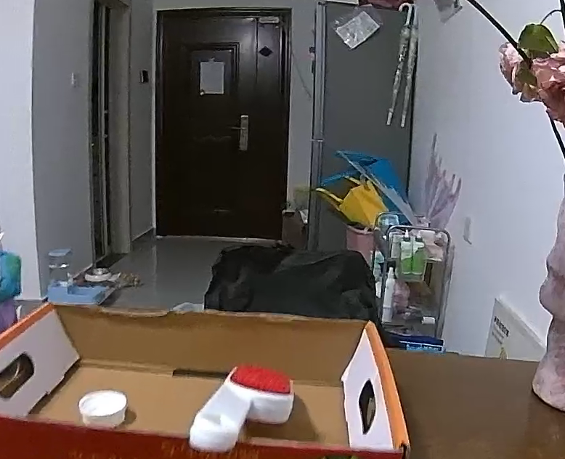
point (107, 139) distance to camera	389.7 cm
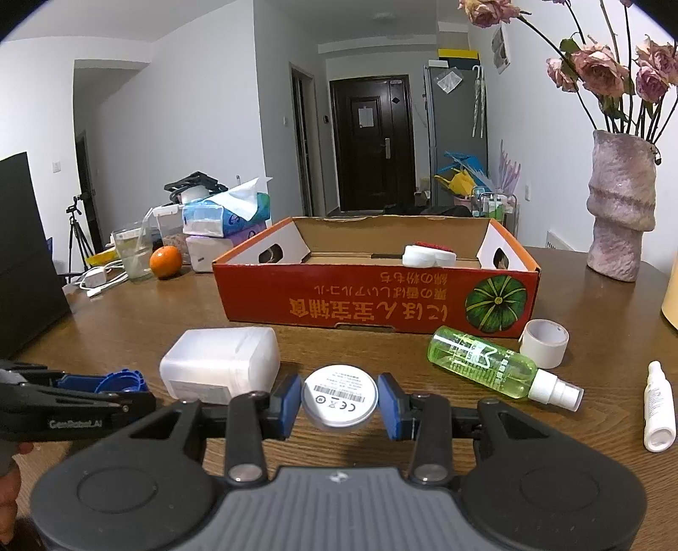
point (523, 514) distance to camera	3.9 cm
